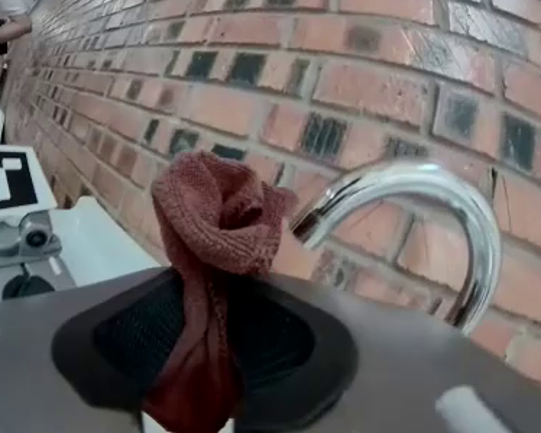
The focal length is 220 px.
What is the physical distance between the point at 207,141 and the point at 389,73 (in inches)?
8.81

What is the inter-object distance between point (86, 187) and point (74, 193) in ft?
0.201

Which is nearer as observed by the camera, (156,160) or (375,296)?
(375,296)

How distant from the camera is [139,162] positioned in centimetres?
29.7

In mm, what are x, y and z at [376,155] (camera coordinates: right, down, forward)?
(104, -53, 204)

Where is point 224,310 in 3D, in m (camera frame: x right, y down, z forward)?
(-0.021, 0.048, 0.109)

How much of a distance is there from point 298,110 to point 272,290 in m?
0.195

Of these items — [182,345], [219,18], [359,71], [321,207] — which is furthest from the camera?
[219,18]

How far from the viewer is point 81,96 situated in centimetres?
36.1

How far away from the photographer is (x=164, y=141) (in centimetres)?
27.8

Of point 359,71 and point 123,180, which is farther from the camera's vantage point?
point 123,180

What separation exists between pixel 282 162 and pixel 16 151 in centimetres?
26.0

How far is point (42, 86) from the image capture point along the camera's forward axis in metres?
0.487

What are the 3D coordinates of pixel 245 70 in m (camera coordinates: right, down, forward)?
(-0.025, -0.181, 0.233)

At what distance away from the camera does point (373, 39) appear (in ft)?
0.616

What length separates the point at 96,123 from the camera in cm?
33.7

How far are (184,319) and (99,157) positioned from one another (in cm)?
40.4

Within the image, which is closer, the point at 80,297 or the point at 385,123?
the point at 80,297

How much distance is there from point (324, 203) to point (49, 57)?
1.263m

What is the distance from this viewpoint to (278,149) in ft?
0.763

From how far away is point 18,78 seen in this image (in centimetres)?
76.6

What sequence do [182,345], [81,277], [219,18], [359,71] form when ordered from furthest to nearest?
[81,277] > [219,18] > [359,71] > [182,345]

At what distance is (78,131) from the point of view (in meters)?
0.362
